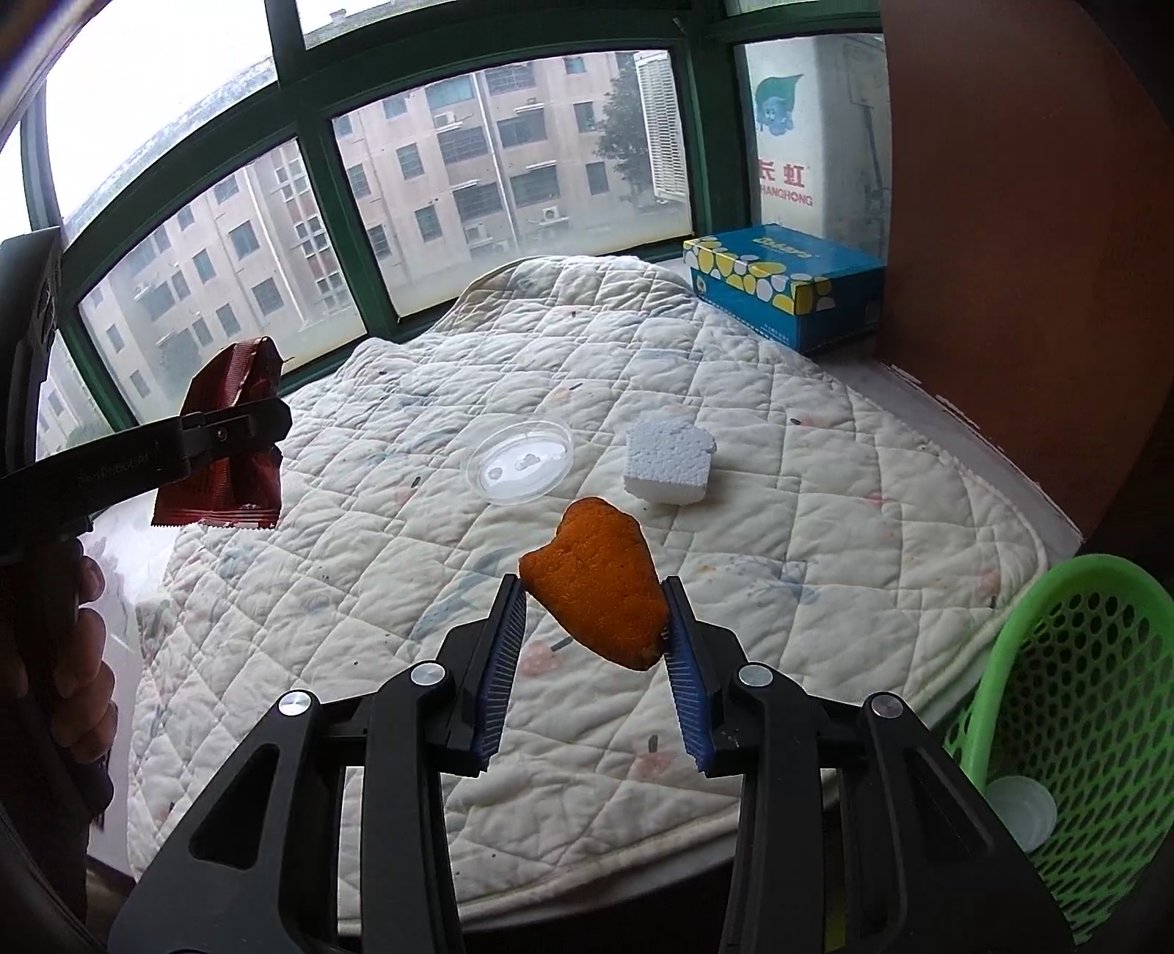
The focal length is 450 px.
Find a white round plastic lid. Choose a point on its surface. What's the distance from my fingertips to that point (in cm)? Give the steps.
Where the fingertips would meet: pixel (594, 599), depth ≈ 12.9 cm
White round plastic lid: pixel (527, 459), depth ≈ 37.6 cm
Forward = object depth − fingertip depth = 37.6 − 12.9 = 24.7 cm
Right of the fingertips ≈ -5.4 cm
Down from the fingertips ≈ -5.0 cm
Total distance = √(forward² + right² + down²) = √(24.7² + (-5.4)² + (-5.0)²) = 25.8 cm
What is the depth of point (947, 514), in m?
0.245
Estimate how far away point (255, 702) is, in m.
0.235
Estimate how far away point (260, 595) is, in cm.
31.2
